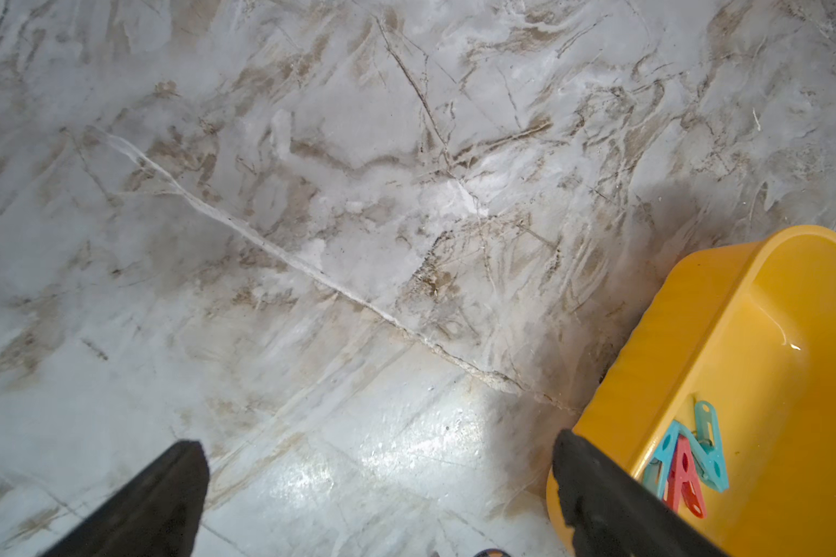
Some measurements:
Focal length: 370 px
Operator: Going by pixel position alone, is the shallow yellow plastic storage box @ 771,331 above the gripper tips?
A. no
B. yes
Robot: B. yes
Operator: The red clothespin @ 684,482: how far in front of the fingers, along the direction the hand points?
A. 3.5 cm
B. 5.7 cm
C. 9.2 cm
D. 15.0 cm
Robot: C. 9.2 cm
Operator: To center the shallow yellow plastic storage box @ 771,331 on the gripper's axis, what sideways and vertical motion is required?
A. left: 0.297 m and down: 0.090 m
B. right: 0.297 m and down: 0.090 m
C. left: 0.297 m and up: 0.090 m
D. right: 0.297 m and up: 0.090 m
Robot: B. right: 0.297 m and down: 0.090 m
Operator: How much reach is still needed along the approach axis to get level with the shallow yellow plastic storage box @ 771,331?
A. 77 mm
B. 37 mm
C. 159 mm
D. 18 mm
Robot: C. 159 mm
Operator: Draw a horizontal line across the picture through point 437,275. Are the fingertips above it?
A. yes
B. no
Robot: B. no
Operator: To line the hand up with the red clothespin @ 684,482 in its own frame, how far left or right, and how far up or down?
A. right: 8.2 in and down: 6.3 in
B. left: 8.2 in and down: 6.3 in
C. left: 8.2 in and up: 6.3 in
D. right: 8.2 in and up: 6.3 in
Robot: A. right: 8.2 in and down: 6.3 in
